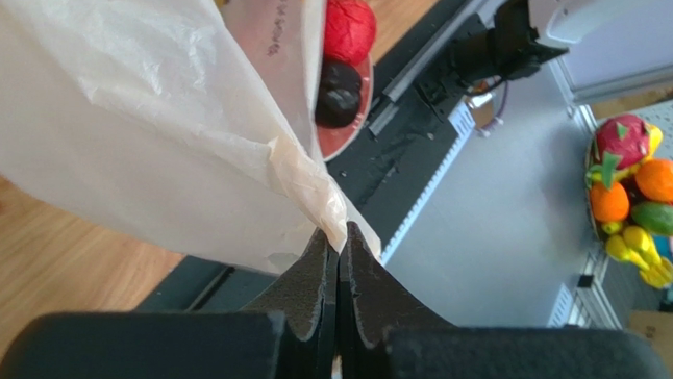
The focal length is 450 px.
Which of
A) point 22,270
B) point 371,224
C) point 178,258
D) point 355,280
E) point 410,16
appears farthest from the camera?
point 410,16

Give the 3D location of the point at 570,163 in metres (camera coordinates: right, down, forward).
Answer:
(0.431, -0.047, 0.817)

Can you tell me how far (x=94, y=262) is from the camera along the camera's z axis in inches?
12.63

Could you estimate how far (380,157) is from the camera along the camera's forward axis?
50.7 centimetres

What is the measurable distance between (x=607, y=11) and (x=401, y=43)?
22.6 cm

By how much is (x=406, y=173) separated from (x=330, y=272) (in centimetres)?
43.7

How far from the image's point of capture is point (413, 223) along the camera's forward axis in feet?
1.75

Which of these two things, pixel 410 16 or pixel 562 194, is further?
pixel 562 194

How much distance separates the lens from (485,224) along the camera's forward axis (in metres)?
0.63

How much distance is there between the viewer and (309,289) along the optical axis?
0.09 meters

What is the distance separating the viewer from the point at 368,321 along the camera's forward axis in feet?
0.25

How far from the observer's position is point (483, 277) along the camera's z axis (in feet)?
2.01

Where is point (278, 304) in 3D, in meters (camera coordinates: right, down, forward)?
(-0.011, 0.021, 0.084)

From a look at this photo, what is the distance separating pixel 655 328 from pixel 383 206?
343.8 cm

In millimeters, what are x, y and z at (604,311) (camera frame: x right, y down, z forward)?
(477, 217, 793)

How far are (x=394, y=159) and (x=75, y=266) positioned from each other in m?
0.33

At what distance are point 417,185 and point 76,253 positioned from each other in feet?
1.18

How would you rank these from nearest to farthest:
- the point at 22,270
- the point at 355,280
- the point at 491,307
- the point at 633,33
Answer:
1. the point at 355,280
2. the point at 22,270
3. the point at 491,307
4. the point at 633,33

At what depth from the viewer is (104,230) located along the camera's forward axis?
32.7 centimetres

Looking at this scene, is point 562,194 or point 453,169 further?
point 562,194

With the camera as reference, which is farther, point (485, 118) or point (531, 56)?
point (485, 118)

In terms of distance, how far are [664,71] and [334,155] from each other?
2.170 feet

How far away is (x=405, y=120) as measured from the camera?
0.54 m
